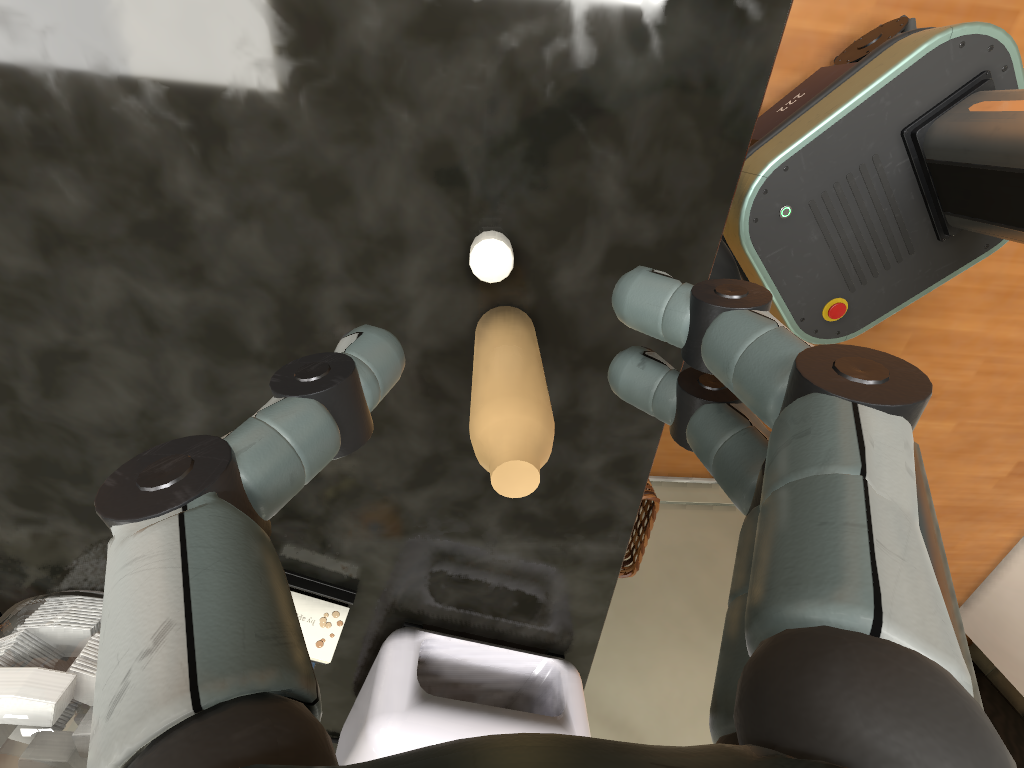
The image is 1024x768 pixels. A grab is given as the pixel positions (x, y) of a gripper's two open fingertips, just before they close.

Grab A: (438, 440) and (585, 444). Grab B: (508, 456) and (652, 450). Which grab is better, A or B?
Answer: A

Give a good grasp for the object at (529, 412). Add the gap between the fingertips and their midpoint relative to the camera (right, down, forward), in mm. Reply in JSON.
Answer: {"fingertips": [[456, 427], [569, 433]], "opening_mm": 56, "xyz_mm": [1, 23, 231]}

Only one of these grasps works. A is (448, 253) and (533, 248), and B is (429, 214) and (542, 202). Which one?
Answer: A

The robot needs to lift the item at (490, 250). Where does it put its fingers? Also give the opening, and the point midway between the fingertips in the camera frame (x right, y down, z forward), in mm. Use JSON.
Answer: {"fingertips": [[454, 253], [526, 253]], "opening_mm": 48, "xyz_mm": [-14, -87, 314]}

